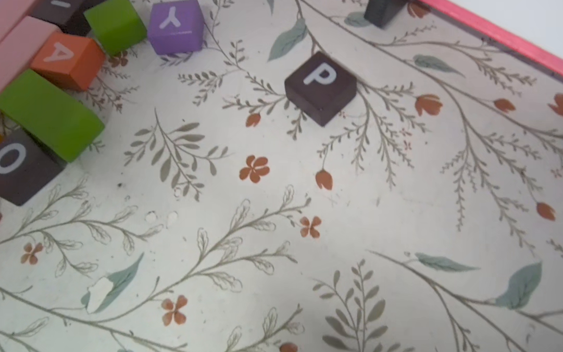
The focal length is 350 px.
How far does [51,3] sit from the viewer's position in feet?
0.876

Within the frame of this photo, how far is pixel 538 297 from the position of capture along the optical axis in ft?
0.478

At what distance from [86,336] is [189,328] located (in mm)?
50

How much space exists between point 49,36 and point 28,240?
128mm

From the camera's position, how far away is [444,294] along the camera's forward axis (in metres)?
0.153

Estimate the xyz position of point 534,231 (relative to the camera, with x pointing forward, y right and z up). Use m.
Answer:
(0.160, 0.124, -0.025)

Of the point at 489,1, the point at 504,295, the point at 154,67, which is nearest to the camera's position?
the point at 504,295

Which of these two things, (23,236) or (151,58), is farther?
(151,58)

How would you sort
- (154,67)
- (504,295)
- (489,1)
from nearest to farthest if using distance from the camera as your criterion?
(504,295)
(489,1)
(154,67)

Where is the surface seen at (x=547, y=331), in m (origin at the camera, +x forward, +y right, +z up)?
(0.139, 0.117, -0.063)

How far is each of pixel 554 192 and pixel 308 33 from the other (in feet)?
0.559

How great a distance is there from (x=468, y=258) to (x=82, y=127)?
22.1 centimetres

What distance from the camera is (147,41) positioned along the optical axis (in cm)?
26.0

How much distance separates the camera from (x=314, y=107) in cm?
19.7

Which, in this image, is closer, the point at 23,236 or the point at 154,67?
the point at 23,236

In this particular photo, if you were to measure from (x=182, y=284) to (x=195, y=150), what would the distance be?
0.243 ft

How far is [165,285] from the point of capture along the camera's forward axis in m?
0.175

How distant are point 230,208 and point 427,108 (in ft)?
0.406

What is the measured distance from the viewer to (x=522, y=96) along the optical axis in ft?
0.645

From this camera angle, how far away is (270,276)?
169 millimetres

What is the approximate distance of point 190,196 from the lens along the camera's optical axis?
19.7cm

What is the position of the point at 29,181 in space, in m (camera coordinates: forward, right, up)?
(0.206, -0.138, -0.004)
